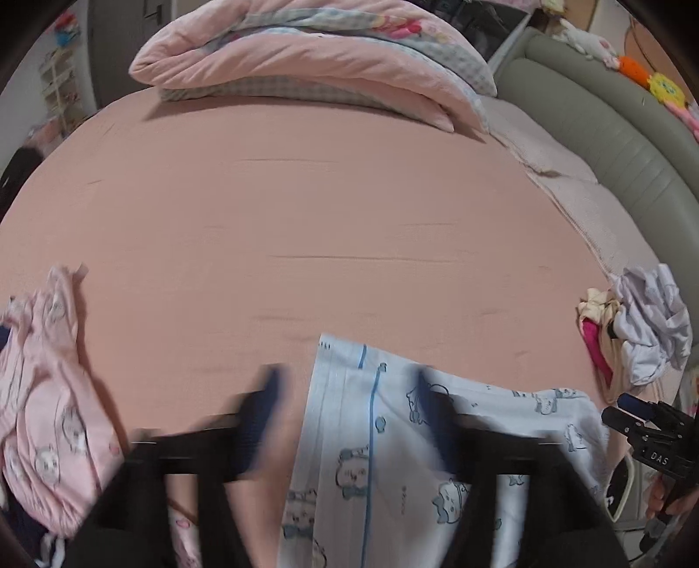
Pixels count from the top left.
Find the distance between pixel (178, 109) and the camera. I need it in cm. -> The distance from the camera to pixel (178, 109) is 47.1 cm.
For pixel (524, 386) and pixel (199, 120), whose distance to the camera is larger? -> Depth comparison of pixel (524, 386) and pixel (199, 120): the farther is pixel (199, 120).
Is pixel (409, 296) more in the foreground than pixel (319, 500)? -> Nope.
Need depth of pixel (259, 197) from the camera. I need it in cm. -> The distance between the camera and pixel (259, 197) comes out to 31.0 cm.
